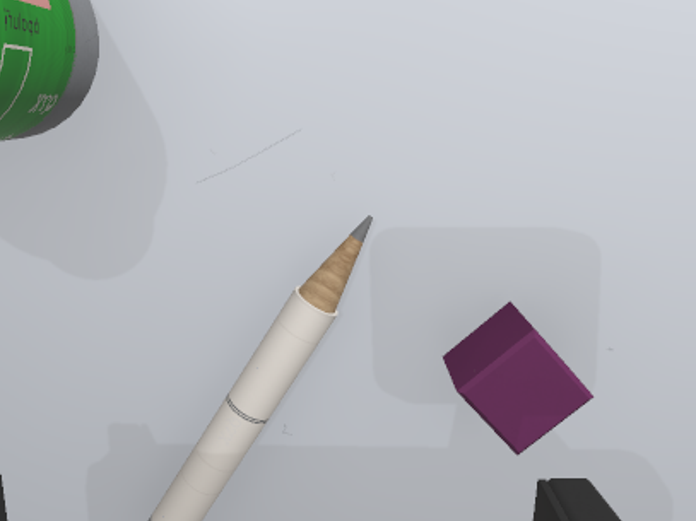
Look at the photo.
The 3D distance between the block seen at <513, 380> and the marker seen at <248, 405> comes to seven centimetres.
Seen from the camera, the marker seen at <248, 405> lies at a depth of seventeen centimetres.
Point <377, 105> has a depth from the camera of seventeen centimetres.
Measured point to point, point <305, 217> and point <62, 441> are ten centimetres apart.
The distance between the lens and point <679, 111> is seventeen centimetres.
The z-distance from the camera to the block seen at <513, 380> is sixteen centimetres.
